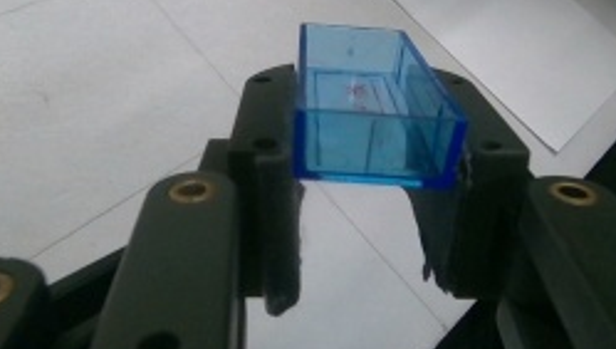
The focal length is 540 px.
| sensor-to-point at 60,40 distance | 8 inches |
| the point at 110,21 range from camera | 9 inches |
| the point at 543,196 observed depth | 3 inches |
| the point at 543,196 ↔ the point at 374,16 distance | 8 inches |
| Euclidean the point at 300,137–the point at 60,40 | 6 inches |
| extra camera distance the point at 374,16 compared to the point at 300,137 | 7 inches |
| the point at 110,21 to the point at 456,256 dist | 7 inches |
